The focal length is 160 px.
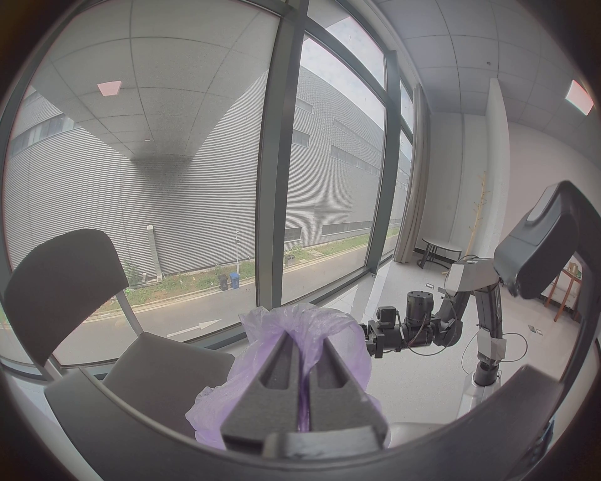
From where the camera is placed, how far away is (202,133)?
0.512m

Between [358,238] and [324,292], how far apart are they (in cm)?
67.5

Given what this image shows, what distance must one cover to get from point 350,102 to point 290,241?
1.233m

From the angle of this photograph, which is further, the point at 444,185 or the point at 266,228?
the point at 444,185

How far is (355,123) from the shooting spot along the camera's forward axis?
3.759 ft

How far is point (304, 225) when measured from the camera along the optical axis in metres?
1.076

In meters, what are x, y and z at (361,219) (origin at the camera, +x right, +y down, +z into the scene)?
(0.622, -0.224, 1.586)

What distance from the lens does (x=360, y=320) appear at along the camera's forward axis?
1.142 meters

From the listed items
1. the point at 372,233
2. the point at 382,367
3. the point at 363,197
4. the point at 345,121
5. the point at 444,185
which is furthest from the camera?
the point at 444,185

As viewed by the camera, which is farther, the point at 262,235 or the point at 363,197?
the point at 363,197

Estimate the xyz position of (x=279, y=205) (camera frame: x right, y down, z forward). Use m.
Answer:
(-0.092, -0.162, 0.715)

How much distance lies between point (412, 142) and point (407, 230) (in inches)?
58.72

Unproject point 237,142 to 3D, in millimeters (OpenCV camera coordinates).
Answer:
(-290, -456, 653)

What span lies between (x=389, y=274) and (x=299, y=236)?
1.525m

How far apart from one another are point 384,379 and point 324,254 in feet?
3.147

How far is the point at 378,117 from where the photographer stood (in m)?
1.377

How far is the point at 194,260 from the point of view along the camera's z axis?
68.6cm

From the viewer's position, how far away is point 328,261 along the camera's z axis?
1.379 metres

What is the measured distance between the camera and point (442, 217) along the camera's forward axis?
251.2 centimetres

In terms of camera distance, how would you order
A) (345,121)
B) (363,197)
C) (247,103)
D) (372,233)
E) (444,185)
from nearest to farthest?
(247,103) < (345,121) < (363,197) < (372,233) < (444,185)

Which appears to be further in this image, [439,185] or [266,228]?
[439,185]

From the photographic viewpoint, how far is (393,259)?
7.965 ft

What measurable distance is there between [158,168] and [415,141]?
298.8 cm
